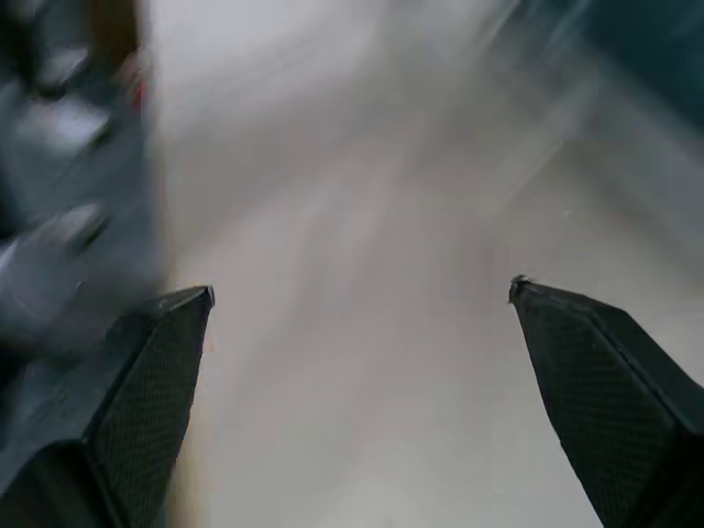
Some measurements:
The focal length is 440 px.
Who's farther from the camera here, point (191, 378) or point (631, 352)?
a. point (191, 378) b. point (631, 352)
Answer: a
What depth does the camera see point (140, 406) at?
a. 2.5 centimeters b. 6.6 centimeters c. 4.1 centimeters d. 1.6 centimeters
Answer: b
Give me the range from the camera to point (604, 381).
a. 14.4 centimeters b. 4.7 centimeters c. 9.9 centimeters d. 6.9 centimeters
Answer: d
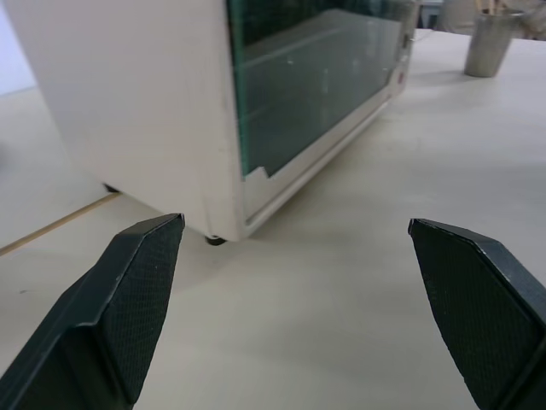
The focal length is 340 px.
Who's farther from the camera here, point (200, 90) or point (435, 282)?
a. point (200, 90) b. point (435, 282)
Answer: a
What depth does the camera see point (69, 208) at?
a. 88.8 centimeters b. 27.1 centimeters c. 49.0 centimeters d. 14.9 centimeters
Answer: b
Give me the range from the camera to point (472, 327).
a. 33.3 centimeters b. 7.2 centimeters c. 71.7 centimeters d. 15.4 centimeters
Answer: b
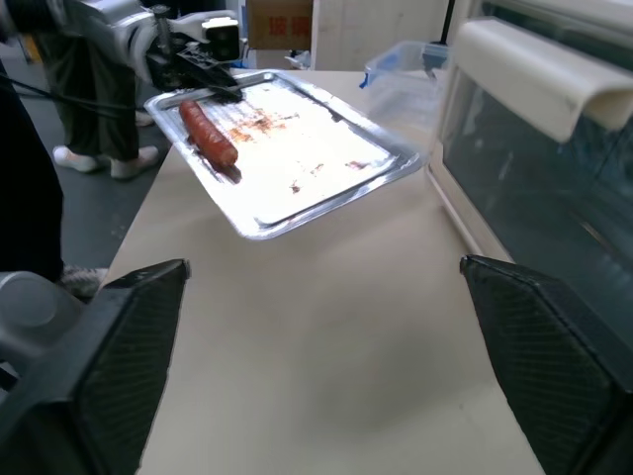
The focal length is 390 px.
Who's farther from the camera here, point (252, 163) or point (607, 391)?
a. point (607, 391) b. point (252, 163)
Answer: b
What depth does the camera see point (232, 19) at?
a. 119.3 centimeters b. 39.2 centimeters c. 56.8 centimeters d. 82.3 centimeters
Answer: b
Give me the range from the camera to point (360, 305).
a. 28.7 centimeters b. 17.5 centimeters
Answer: a
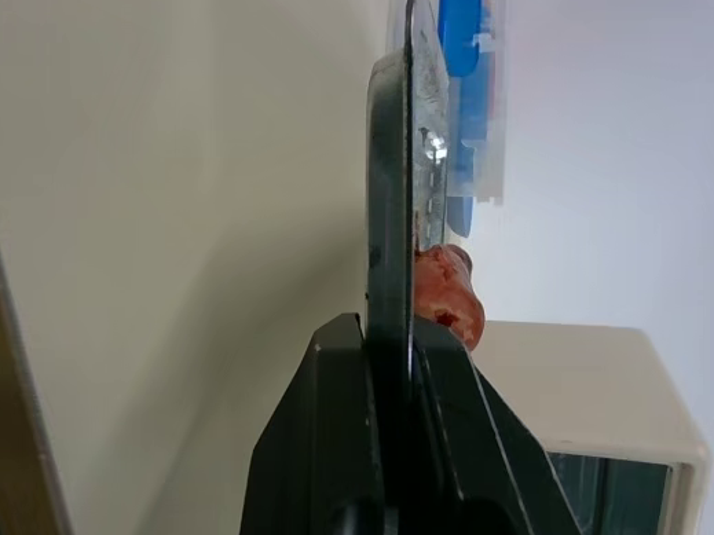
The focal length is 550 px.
What depth does the camera see point (127, 446) at?
a. 8.1 centimeters b. 11.4 centimeters
Answer: a
Give me the range from the camera to point (46, 501).
a. 13.8 centimeters b. 7.0 centimeters c. 3.6 centimeters
Answer: b
